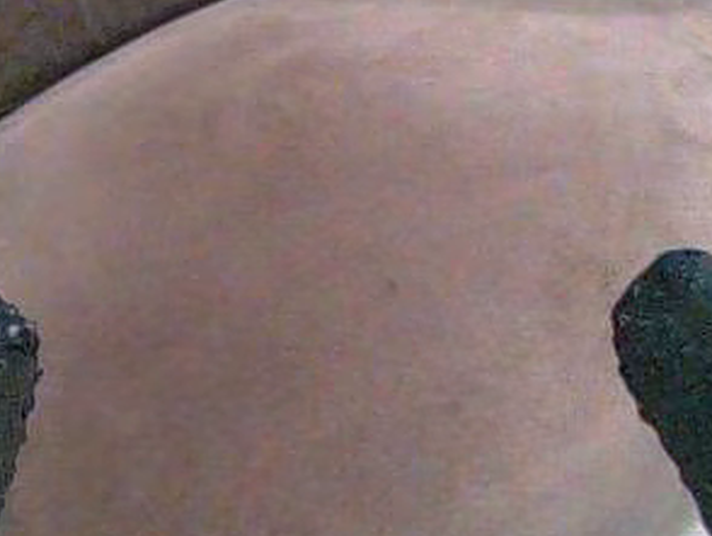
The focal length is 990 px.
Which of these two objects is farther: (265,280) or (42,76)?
(42,76)

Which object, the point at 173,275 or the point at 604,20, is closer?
the point at 173,275

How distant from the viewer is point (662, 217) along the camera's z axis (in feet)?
1.997

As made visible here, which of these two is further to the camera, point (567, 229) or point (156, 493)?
point (567, 229)

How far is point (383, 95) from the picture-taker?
687 millimetres

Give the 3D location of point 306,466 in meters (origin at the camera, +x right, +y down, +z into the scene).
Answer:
(-0.026, 0.102, 0.508)

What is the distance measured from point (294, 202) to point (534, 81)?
19.8 centimetres

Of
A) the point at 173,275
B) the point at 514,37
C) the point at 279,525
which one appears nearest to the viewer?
the point at 279,525

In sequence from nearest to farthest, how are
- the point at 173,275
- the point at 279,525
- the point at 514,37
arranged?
1. the point at 279,525
2. the point at 173,275
3. the point at 514,37

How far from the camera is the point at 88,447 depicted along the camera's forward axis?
1.710 ft

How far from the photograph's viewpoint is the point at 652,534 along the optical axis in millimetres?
613

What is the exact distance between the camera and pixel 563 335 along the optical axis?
556 mm

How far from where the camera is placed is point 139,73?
0.757 m

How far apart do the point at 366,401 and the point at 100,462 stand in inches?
5.70

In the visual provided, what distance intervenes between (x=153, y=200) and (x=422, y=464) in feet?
0.829

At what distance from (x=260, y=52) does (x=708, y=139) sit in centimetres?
32.3

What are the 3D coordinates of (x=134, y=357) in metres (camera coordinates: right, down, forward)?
(-0.124, 0.051, 0.550)

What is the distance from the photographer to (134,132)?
698 mm

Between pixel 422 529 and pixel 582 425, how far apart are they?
0.341ft

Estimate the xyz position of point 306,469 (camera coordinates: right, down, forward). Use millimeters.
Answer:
(-25, 103, 508)

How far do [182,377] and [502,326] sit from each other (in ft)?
0.583

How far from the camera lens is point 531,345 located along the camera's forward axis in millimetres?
550

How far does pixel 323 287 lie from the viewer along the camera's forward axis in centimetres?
56.7
